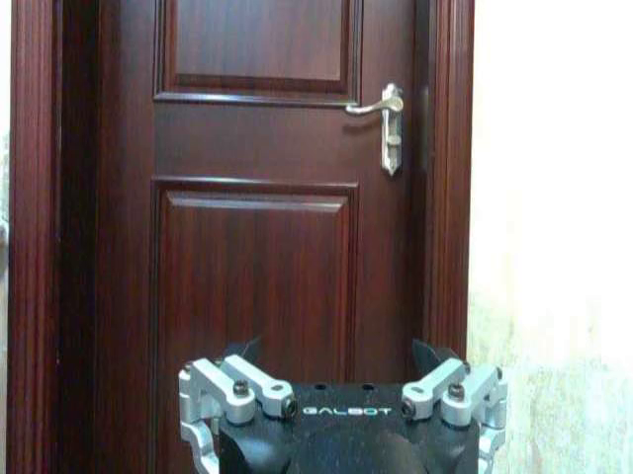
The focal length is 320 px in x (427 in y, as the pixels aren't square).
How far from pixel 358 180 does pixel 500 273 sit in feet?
1.021

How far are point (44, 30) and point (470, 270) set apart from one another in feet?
2.768

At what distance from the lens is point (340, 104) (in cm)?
70.2

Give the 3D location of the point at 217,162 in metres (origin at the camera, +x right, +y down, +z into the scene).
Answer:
(-0.229, -0.128, 0.699)

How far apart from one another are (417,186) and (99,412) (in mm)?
776

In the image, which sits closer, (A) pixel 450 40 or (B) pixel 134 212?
(A) pixel 450 40

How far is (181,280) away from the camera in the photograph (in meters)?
0.700

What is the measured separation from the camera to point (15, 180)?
0.569 meters

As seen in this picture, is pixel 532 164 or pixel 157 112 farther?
pixel 157 112

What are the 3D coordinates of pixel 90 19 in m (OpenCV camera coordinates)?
(-0.481, -0.345, 0.662)

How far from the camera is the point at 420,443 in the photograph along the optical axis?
0.113m

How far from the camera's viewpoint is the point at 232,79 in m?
0.700

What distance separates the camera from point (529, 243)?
1.992 ft

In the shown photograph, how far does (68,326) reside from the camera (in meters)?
0.624

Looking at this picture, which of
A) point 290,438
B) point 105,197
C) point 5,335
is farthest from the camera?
point 105,197

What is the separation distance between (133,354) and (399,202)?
2.074ft

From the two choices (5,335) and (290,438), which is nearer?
(290,438)

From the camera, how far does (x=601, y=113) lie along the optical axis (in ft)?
2.002

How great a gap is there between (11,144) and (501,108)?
0.895 m

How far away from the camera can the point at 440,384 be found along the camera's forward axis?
13.7 cm

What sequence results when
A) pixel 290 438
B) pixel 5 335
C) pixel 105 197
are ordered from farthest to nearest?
pixel 105 197 → pixel 5 335 → pixel 290 438

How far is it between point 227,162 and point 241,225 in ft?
0.353

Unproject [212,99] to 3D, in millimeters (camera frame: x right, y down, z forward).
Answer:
(-240, -231, 697)
